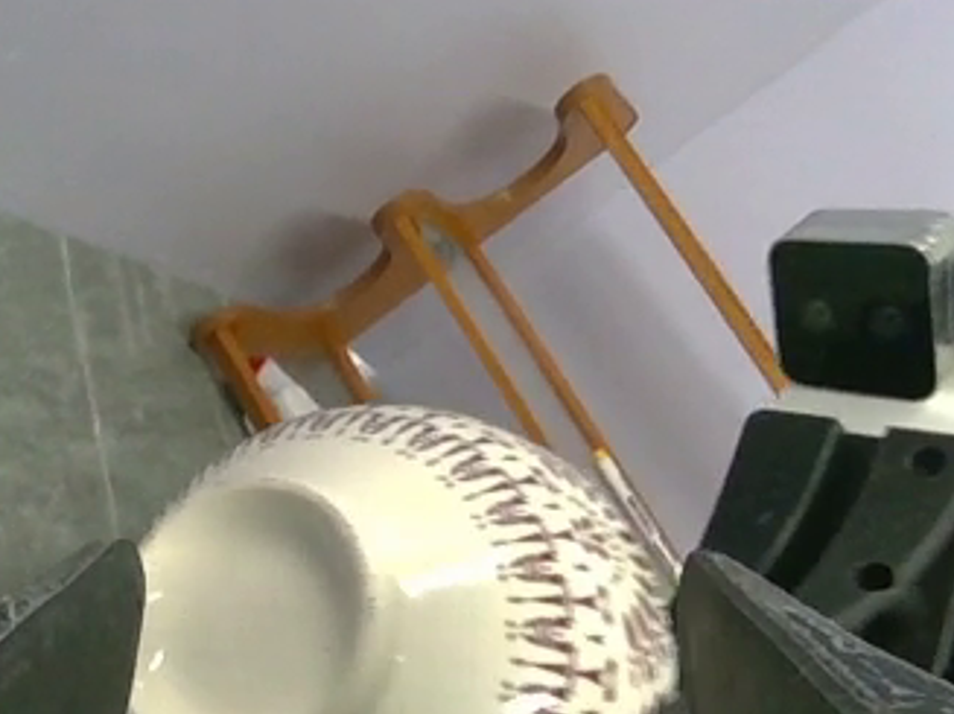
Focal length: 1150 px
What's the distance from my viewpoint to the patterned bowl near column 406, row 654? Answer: 174 millimetres
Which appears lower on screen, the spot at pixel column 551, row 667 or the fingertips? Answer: the spot at pixel column 551, row 667
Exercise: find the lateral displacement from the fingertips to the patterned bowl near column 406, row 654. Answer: left by 3 millimetres
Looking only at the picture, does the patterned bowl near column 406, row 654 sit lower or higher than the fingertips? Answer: lower
